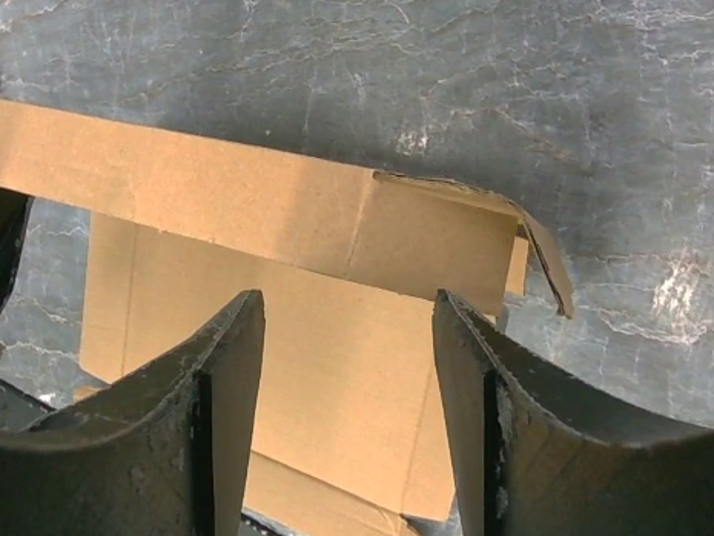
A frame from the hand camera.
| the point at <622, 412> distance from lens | 7.7 centimetres |
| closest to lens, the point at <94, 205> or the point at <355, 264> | The point at <355, 264> |
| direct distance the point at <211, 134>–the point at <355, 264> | 20.2 centimetres |
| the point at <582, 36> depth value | 25.0 centimetres |
